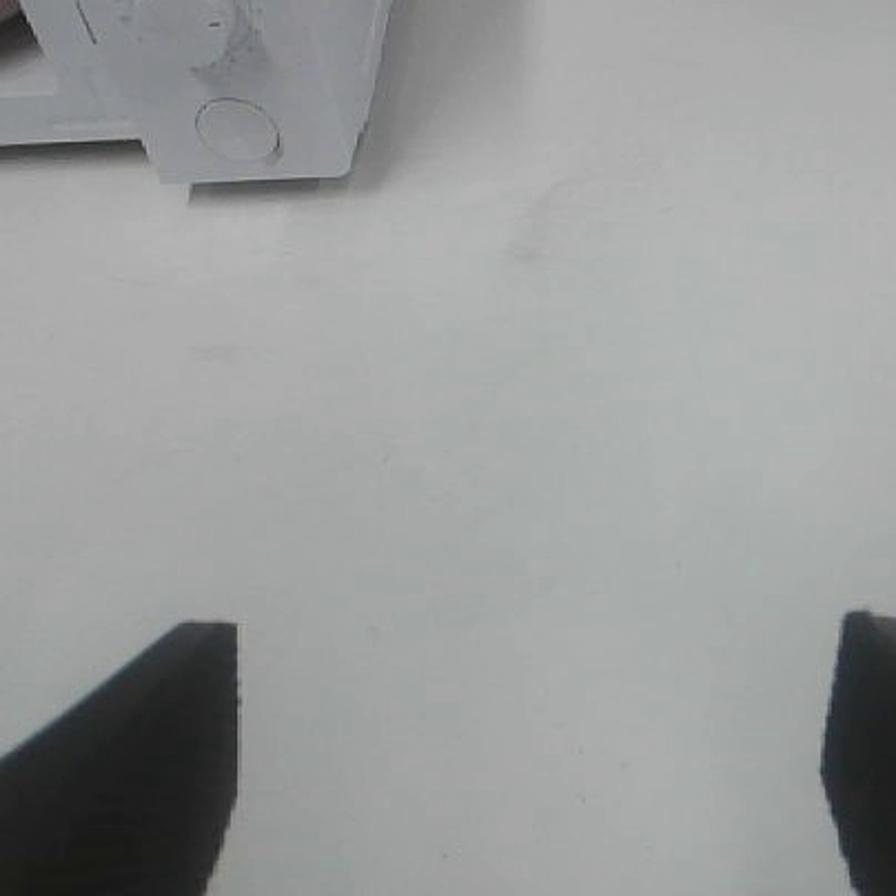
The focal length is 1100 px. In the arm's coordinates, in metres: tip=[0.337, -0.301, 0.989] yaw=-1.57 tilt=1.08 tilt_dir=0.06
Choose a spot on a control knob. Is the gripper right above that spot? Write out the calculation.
Control knob: pixel (182, 12)
Going straight down, the gripper lands: below the image
Error right in the image ≈ -0.138 m
Error up in the image ≈ 0.338 m
Image right, in the arm's axes = (cos(yaw), sin(yaw)) = (cos(-1.57), sin(-1.57)) = (0.001, -1.000)
Image up, in the arm's axes = (-sin(yaw), cos(yaw)) = (1.000, 0.001)
Move = error right * image right + error up * image up = -0.138 * (0.001, -1.000) + 0.338 * (1.000, 0.001) = (0.338, 0.138) m
Goal = tip + move = (0.337, -0.301) + (0.338, 0.138) = (0.675, -0.163) m
Distance to move = sqrt(0.338^2 + 0.138^2) = 0.365 m
Lined up (within 0.02 m)? 0.365 >= 0.02, so no
